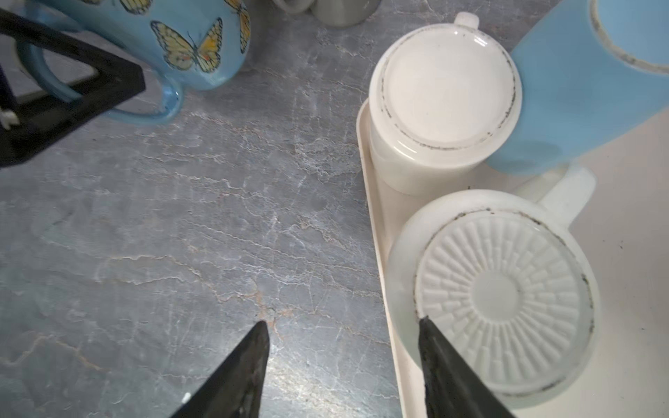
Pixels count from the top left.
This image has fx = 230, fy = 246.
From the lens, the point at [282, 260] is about 21.2 centimetres away.
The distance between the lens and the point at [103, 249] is 24.2 centimetres.
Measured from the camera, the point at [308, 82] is 23.9 centimetres away.
